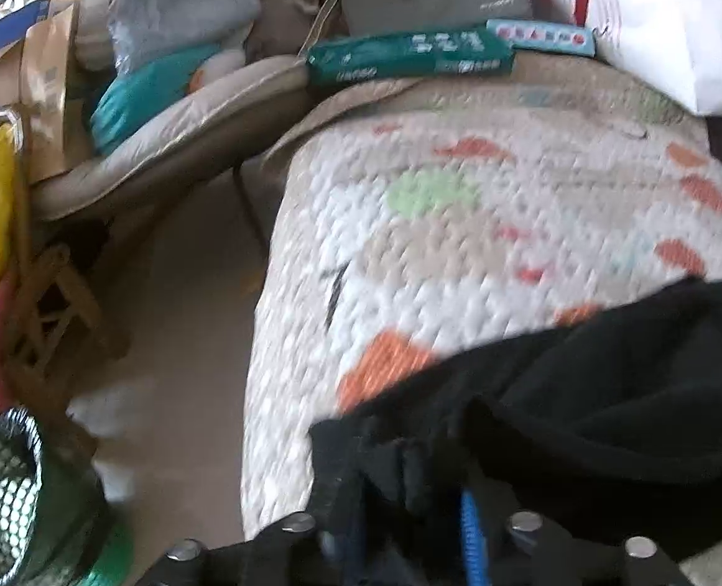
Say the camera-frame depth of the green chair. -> This image doesn't seem to have a green chair in it.
